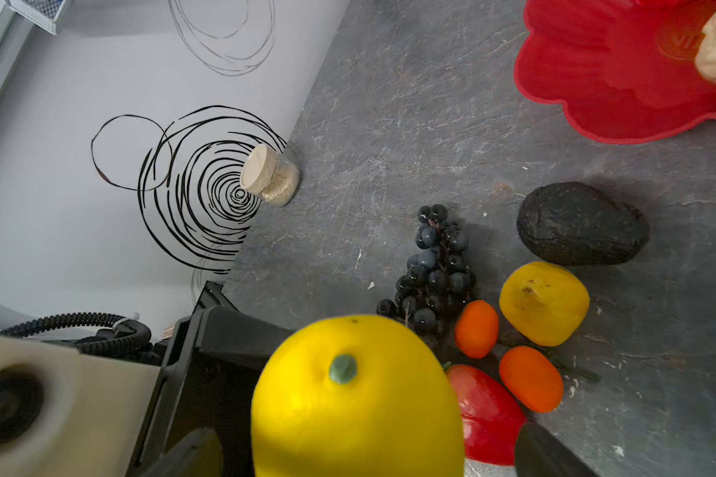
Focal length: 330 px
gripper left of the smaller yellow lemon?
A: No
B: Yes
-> B
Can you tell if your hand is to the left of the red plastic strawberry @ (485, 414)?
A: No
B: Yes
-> B
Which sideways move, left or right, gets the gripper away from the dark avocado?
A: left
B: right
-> A
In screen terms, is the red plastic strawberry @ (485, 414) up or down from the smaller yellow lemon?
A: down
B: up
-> A
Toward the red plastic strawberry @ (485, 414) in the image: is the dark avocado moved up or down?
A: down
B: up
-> A
